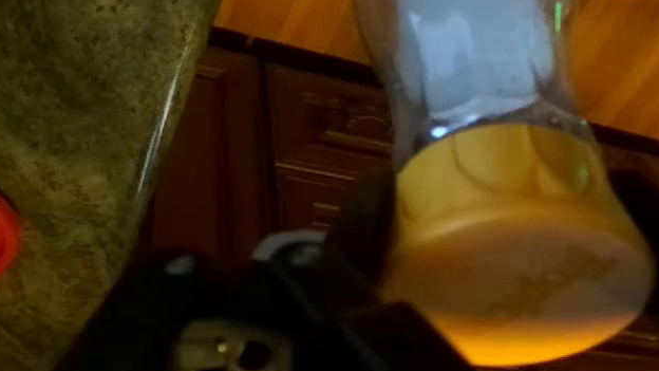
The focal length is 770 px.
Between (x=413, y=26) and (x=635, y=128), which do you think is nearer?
(x=413, y=26)

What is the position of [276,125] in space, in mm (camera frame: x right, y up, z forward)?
(-95, 109, 1385)

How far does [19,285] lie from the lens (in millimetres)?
501

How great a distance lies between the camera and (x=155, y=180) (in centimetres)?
45.3

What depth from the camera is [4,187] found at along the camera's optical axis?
1.425ft

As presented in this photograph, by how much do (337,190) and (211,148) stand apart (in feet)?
0.749

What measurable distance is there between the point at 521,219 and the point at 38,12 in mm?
291

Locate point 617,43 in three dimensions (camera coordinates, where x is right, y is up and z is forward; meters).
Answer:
(0.612, 0.301, 1.617)

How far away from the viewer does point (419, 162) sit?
14.5 centimetres

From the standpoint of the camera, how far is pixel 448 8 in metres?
0.152

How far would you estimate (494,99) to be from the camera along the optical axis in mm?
143

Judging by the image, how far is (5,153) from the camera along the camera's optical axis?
0.415 m

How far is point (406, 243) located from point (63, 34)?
0.278 m

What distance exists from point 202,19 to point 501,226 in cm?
26.8

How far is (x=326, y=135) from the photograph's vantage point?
1420mm

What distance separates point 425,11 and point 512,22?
0.018m

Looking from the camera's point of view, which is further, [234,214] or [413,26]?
[234,214]

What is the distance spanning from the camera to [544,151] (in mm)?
137

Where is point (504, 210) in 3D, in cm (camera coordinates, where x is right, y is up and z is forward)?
(2.9, -0.4, 13.0)

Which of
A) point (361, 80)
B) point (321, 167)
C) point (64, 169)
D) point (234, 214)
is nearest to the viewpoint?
point (64, 169)

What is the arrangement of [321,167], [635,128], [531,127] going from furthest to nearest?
[635,128] > [321,167] > [531,127]

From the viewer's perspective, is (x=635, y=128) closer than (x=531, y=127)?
No

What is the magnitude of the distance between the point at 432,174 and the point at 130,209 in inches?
13.75
